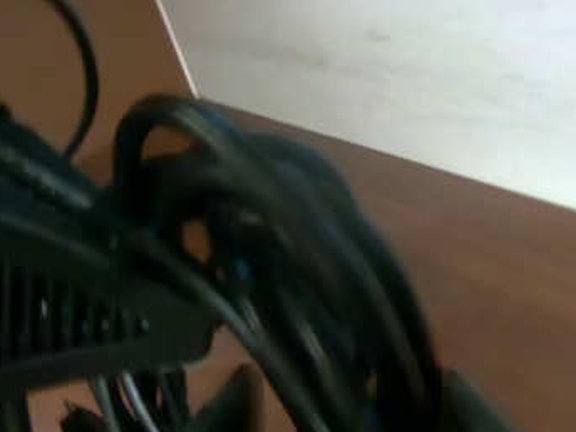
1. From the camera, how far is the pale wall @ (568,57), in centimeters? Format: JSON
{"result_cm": 48.4}
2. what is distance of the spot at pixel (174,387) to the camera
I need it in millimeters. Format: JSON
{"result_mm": 157}
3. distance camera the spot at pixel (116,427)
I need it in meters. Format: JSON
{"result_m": 0.157}
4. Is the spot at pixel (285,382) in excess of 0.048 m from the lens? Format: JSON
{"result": true}
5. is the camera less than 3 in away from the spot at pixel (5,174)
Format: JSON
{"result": false}
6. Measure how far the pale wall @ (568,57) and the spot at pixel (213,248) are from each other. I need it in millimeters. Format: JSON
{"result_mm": 482}
